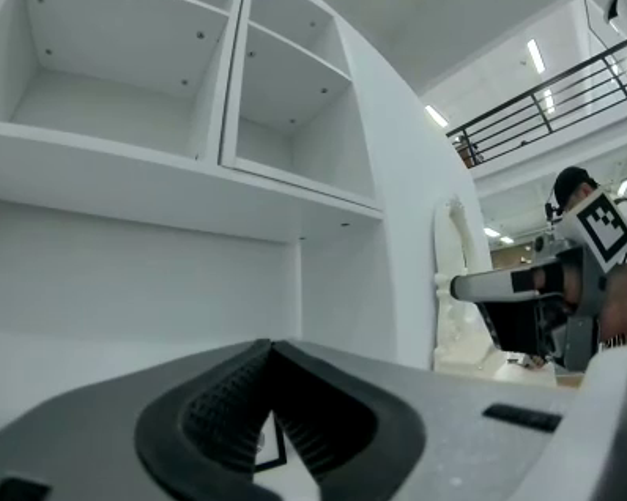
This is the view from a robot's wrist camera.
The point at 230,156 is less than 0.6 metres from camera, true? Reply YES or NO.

YES

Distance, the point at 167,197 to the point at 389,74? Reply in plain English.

About 1.616 metres, straight-line.

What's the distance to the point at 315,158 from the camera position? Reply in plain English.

That's 0.543 metres.

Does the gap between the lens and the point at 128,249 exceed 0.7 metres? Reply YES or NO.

NO

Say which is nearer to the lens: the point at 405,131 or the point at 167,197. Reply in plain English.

The closer one is the point at 167,197.

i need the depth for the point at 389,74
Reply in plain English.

Roughly 1.288 metres.

